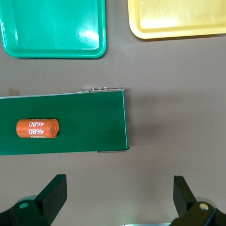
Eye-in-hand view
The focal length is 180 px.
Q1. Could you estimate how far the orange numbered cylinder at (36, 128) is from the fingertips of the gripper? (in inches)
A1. 13.0 inches in a straight line.

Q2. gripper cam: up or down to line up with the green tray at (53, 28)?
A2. Up.

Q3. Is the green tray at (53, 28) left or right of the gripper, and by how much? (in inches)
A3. It comes to 7.4 inches to the left.

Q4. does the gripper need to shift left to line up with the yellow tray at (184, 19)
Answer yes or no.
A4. no

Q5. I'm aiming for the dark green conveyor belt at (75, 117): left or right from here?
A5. Should be left.

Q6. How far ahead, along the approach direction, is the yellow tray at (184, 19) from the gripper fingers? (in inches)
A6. I'd say 12.2 inches.

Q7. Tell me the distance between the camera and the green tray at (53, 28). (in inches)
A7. That's 17.8 inches.

